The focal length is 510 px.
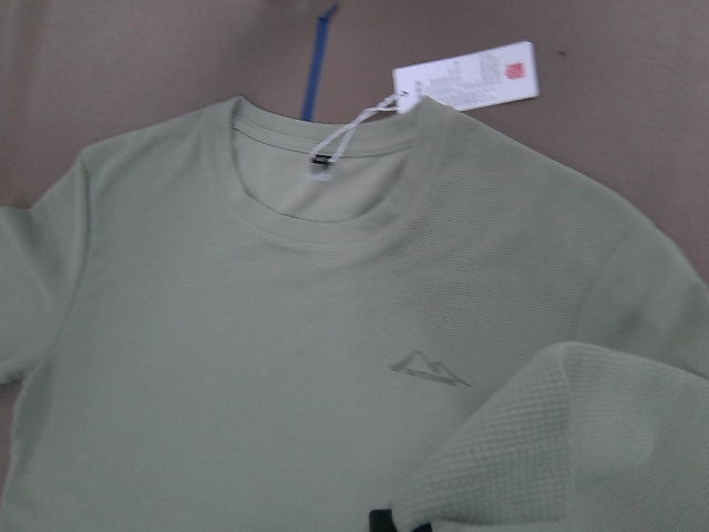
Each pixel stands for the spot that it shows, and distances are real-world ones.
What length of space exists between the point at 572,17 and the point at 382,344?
0.878ft

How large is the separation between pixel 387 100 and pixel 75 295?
33.4 cm

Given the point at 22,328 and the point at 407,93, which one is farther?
the point at 22,328

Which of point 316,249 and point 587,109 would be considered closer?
point 587,109

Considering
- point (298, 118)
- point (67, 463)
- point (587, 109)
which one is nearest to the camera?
point (587, 109)

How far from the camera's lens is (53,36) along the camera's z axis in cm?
50.9

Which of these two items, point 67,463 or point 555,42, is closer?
point 555,42

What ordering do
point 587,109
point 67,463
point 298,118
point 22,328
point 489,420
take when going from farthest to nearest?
point 22,328 → point 67,463 → point 298,118 → point 587,109 → point 489,420

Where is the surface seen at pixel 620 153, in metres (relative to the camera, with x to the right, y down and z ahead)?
(0.177, -0.074, 0.343)

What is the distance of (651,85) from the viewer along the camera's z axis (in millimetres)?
339

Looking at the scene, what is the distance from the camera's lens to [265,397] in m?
0.405

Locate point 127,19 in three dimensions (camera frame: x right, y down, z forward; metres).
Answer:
(-0.214, -0.230, 0.481)

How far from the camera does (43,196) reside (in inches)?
19.59

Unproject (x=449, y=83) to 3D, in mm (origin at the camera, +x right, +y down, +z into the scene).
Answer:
(69, -135, 382)

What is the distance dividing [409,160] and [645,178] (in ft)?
0.524

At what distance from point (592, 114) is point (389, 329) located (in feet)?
0.673

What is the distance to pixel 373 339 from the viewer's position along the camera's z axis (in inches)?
14.96

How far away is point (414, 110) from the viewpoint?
38.8 centimetres

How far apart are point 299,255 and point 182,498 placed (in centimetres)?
22.2

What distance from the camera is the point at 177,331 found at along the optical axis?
17.12 inches

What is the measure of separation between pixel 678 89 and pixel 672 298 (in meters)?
0.137

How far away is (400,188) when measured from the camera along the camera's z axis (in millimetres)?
385

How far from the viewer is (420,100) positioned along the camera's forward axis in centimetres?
38.7
